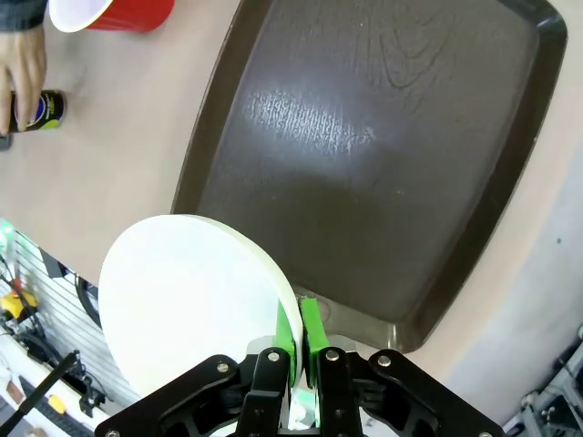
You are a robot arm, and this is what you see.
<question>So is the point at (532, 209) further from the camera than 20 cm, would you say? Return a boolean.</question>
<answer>True</answer>
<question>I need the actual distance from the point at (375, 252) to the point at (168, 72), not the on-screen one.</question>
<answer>27.6 cm</answer>
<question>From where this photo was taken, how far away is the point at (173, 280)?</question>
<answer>15.2 cm</answer>
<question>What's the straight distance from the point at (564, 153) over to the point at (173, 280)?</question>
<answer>35.9 cm</answer>
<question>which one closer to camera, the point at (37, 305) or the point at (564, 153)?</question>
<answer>The point at (564, 153)</answer>
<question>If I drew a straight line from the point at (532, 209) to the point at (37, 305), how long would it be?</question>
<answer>101.7 cm</answer>
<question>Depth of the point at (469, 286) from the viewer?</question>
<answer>30.7 cm</answer>
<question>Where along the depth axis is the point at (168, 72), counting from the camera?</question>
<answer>29.5 cm</answer>
